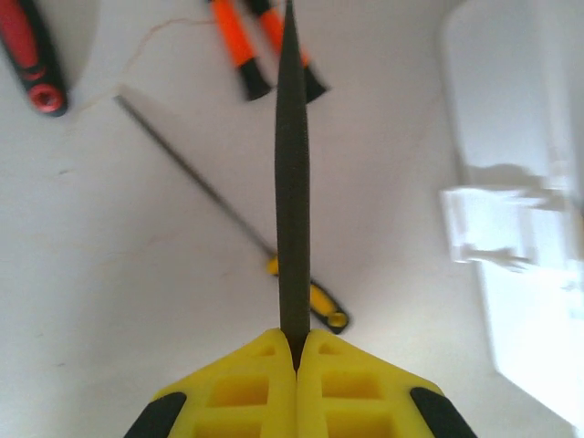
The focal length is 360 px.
Give the depth of the black-and-yellow-handled screwdriver at pixel [292, 182] relative to the camera.
[A] 3.7 cm
[B] 1.8 cm
[C] 7.7 cm
Answer:
[C] 7.7 cm
Find the depth of the point at [112, 366].
[A] 32.4 cm
[B] 18.6 cm
Answer:
[B] 18.6 cm
Give me the direct distance from the black-and-yellow-handled screwdriver at pixel [292, 182] to the red-and-black handle at pixel [36, 55].
[A] 29.2 cm
[B] 14.0 cm
[C] 60.8 cm
Answer:
[B] 14.0 cm
What depth does the camera see the point at [326, 85] at?
[A] 19.7 cm
[B] 6.8 cm
[C] 11.5 cm
Answer:
[A] 19.7 cm
